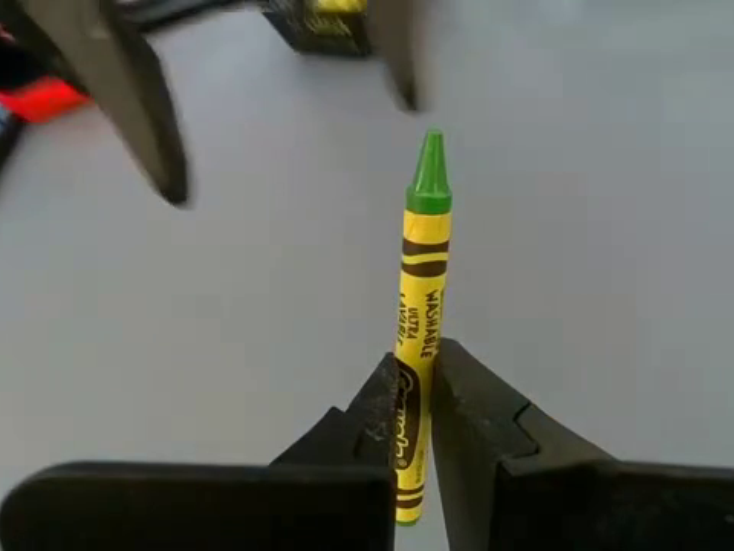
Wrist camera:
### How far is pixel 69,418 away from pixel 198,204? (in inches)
About 7 inches

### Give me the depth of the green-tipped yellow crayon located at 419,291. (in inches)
About 4 inches

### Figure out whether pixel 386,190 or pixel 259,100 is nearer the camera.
Pixel 386,190

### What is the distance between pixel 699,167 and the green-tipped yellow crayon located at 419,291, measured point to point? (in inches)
About 10 inches

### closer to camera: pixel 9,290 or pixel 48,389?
Pixel 48,389

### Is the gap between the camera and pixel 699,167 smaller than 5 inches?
No

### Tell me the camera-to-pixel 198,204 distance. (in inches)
About 15 inches

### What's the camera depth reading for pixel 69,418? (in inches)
About 12 inches

